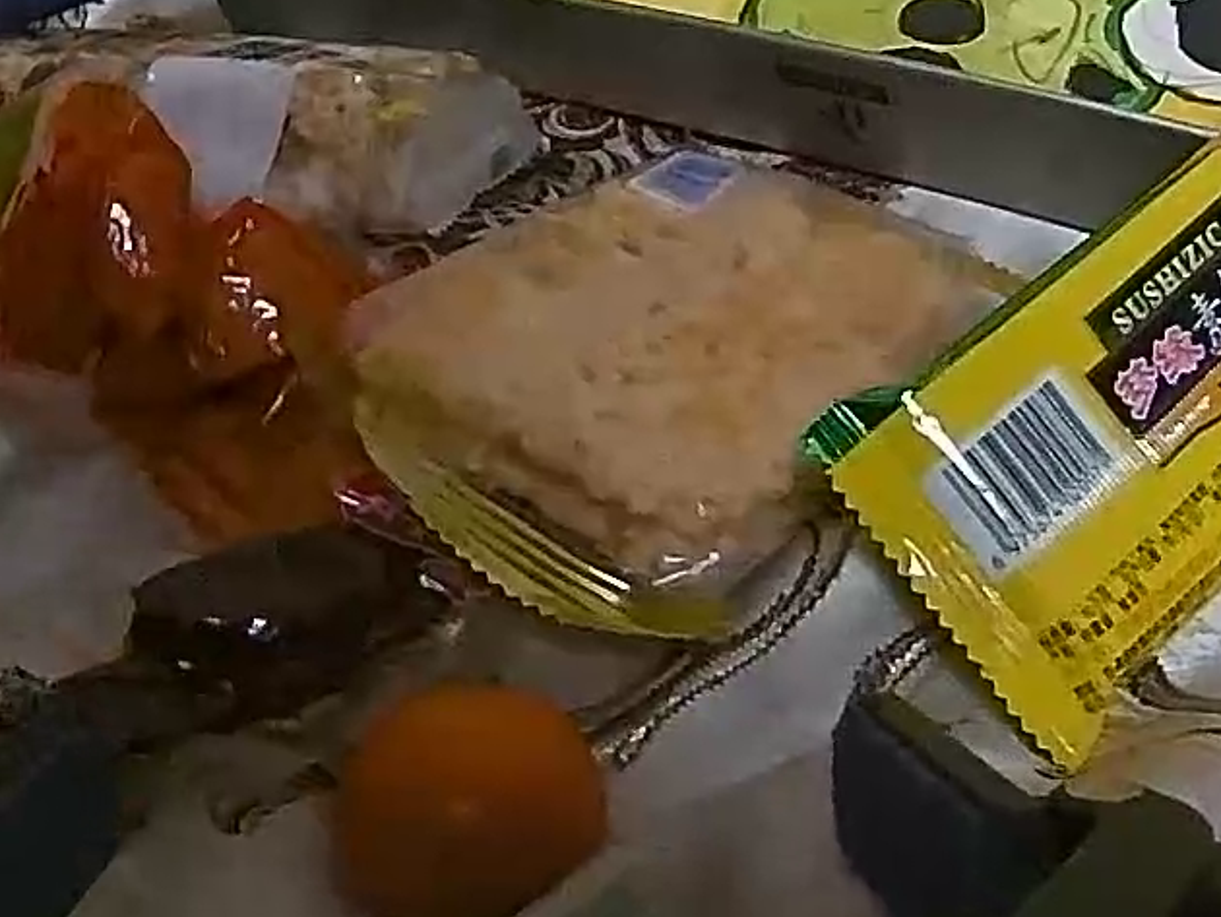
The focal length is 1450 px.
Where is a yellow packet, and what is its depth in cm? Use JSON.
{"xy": [1140, 433], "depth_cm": 18.4}
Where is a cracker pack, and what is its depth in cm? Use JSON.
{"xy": [656, 375], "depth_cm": 21.3}
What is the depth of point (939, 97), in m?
0.256
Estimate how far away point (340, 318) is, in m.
0.235
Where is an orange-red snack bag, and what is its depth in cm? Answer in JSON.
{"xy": [171, 282], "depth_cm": 23.7}
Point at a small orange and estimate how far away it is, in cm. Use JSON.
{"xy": [462, 809], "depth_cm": 16.6}
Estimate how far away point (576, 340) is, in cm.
22.2
